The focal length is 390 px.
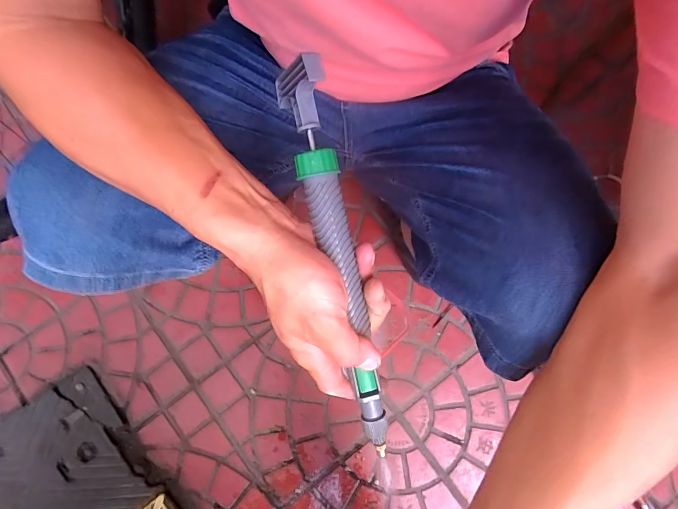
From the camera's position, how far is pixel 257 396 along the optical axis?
0.66 m

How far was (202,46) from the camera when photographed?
0.41 metres

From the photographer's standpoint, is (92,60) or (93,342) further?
(93,342)

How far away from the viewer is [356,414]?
0.66 m

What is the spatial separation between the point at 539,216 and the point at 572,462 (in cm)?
16.5

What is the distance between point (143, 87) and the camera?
11.31 inches

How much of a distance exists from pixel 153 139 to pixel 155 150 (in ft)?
0.04

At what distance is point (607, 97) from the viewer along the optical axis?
74.4 centimetres

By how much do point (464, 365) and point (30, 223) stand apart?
62.0 centimetres

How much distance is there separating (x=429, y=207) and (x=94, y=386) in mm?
647

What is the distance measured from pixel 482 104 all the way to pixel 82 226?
0.38 metres

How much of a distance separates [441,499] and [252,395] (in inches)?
13.98

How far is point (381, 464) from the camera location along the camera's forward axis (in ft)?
2.12

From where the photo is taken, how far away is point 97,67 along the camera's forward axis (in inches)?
10.75

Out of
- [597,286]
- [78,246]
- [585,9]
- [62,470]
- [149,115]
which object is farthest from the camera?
[585,9]

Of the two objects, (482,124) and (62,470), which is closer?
(482,124)

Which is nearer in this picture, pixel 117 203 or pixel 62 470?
pixel 117 203

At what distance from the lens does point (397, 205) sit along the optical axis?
421 millimetres

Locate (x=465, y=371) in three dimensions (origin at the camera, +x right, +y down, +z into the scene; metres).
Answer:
(0.217, 0.200, 0.663)

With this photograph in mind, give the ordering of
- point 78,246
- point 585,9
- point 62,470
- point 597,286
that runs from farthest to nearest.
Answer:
1. point 585,9
2. point 62,470
3. point 78,246
4. point 597,286

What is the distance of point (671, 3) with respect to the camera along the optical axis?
0.17 meters

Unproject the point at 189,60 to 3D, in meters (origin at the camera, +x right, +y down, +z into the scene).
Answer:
(-0.151, -0.196, 0.391)

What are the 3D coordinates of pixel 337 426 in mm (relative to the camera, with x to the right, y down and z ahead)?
(-2, 292, 660)
